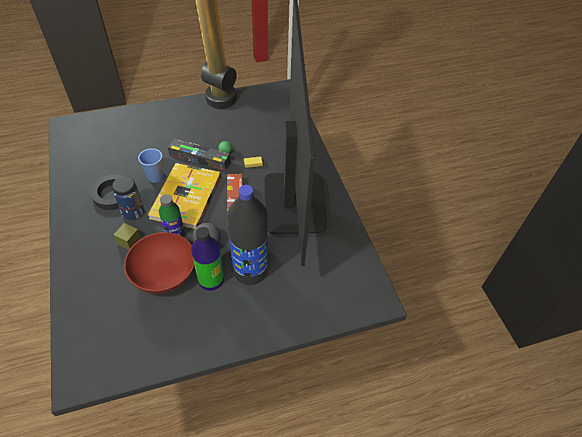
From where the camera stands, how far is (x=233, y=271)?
1252 mm

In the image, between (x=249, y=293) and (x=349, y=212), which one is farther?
(x=349, y=212)

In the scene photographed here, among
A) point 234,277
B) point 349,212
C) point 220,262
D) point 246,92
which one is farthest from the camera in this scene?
point 246,92

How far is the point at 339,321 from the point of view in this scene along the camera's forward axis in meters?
1.20

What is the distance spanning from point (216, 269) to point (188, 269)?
11.2 cm

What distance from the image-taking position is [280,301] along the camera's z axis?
1.23 metres

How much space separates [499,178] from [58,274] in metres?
2.17

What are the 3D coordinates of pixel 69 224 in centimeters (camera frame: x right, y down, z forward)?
(-60.1, 1.7, 135.0)

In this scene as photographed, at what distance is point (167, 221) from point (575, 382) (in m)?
1.69

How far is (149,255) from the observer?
127.8cm

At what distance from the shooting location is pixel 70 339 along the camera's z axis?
1.15 m

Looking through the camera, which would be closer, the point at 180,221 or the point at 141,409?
the point at 180,221

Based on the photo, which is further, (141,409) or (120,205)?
(141,409)

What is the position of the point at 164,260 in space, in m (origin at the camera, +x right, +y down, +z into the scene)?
(-0.325, 0.108, 1.284)

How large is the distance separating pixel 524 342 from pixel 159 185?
1.52m

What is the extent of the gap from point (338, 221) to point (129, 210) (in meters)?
0.57

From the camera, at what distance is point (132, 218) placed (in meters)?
1.36

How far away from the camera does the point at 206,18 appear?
55.59 inches

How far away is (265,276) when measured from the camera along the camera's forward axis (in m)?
1.26

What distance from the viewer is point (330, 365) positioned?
194.6 centimetres

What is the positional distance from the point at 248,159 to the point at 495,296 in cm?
125.6

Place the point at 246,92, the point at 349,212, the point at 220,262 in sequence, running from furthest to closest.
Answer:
the point at 246,92 > the point at 349,212 > the point at 220,262

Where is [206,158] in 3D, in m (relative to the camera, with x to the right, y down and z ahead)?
(-0.251, -0.178, 1.473)
